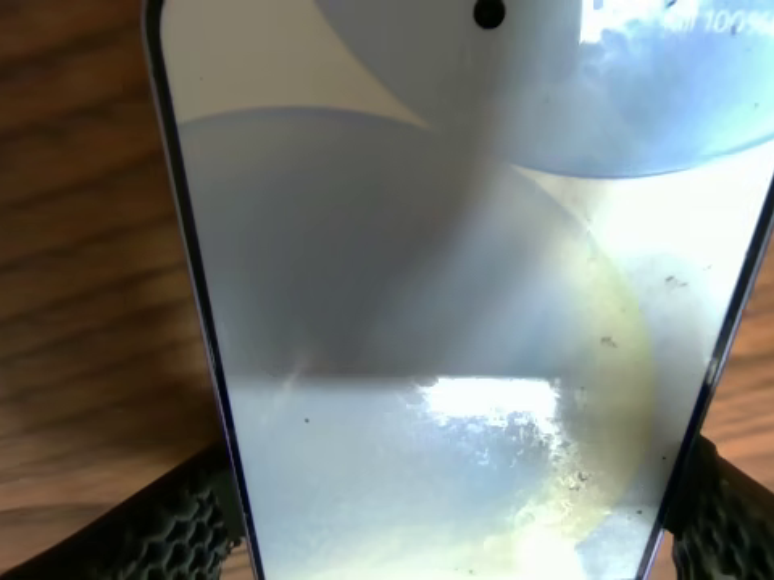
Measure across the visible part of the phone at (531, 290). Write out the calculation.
True size: about 7.8 cm
Edges: (195, 290), (747, 290)
Apparent size = 747 - 195 = 552 px
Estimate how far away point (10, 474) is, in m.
0.089
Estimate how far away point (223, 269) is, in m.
0.068
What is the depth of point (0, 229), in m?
0.070
